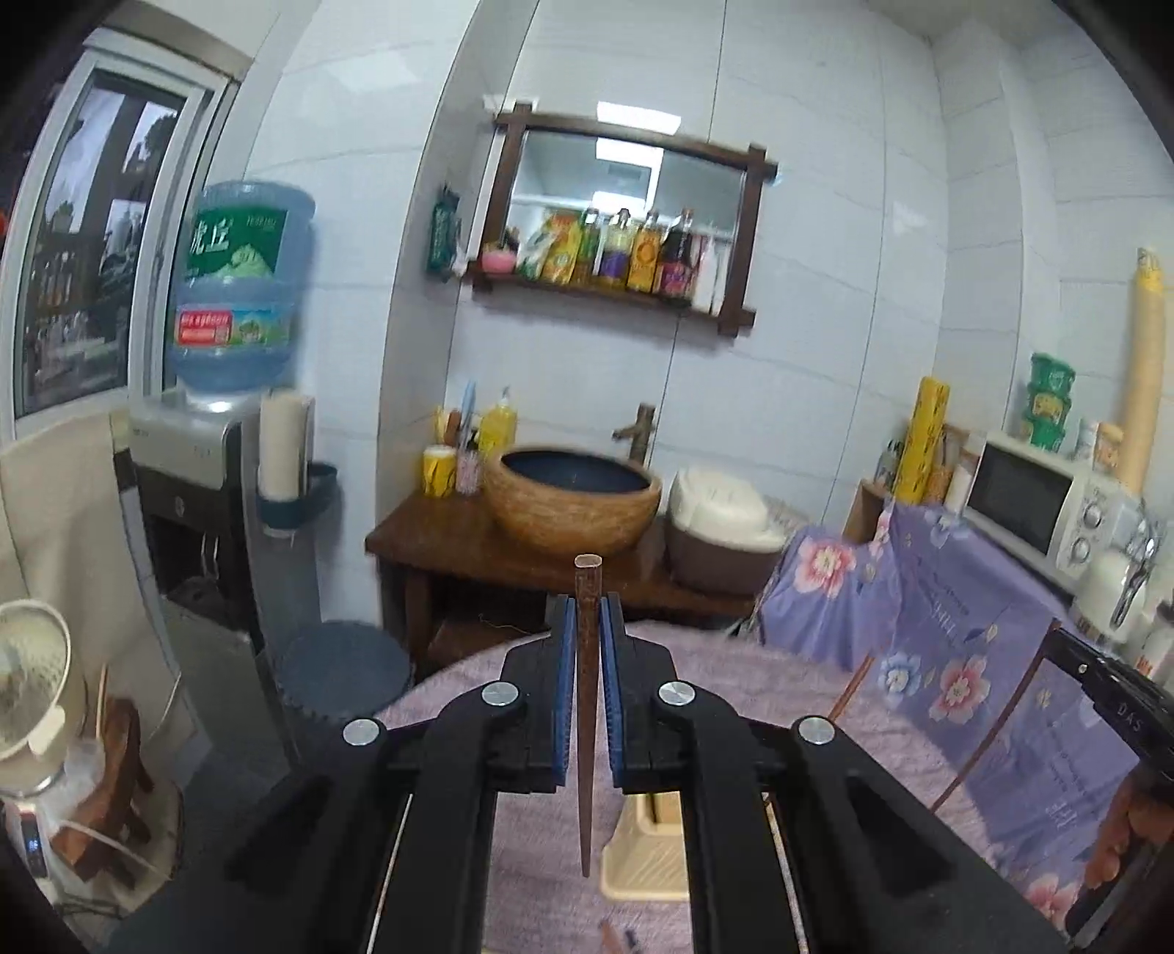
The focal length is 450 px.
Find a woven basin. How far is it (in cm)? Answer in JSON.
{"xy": [573, 500], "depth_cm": 81.6}
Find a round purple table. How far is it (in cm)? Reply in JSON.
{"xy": [807, 704], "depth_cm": 54.4}
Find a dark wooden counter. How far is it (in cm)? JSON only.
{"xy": [469, 529], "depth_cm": 93.8}
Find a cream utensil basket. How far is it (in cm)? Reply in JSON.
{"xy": [642, 855], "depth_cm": 23.8}
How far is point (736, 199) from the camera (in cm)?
100.4
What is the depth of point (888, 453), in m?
1.179
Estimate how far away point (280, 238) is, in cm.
54.3
